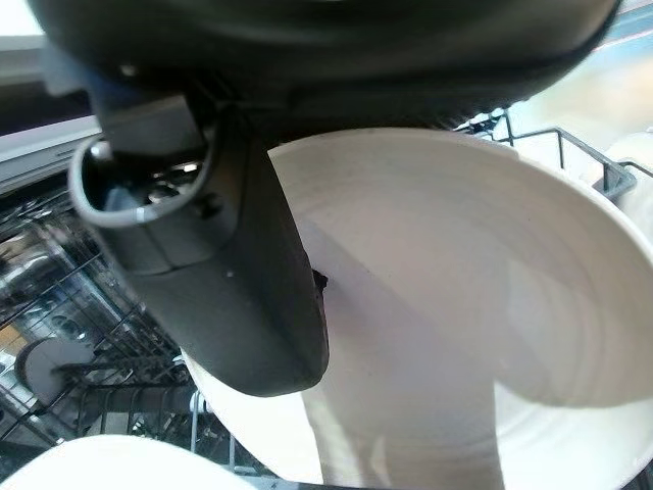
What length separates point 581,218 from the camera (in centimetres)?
8.1

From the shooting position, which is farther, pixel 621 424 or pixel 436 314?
pixel 436 314

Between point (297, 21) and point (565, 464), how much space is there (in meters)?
0.164

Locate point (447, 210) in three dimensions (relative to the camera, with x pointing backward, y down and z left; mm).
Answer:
(-107, -16, -43)

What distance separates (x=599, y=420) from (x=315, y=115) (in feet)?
0.448

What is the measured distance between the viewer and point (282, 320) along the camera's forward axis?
67mm

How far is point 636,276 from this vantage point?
8.1 centimetres

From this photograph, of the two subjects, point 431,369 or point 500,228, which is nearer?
point 500,228

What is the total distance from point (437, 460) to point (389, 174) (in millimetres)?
133

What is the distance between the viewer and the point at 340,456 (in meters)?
0.154

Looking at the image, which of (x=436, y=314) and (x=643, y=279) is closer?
(x=643, y=279)

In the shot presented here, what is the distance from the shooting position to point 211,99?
0.049 meters

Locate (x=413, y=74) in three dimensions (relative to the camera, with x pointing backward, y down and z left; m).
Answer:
(-0.050, -0.030, -0.015)

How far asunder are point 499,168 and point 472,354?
0.088 m

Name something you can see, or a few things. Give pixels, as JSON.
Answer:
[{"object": "white plate", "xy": [449, 307]}]

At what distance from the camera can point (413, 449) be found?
14.7 cm

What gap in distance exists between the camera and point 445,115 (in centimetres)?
6.8

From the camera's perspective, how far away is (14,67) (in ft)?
0.526
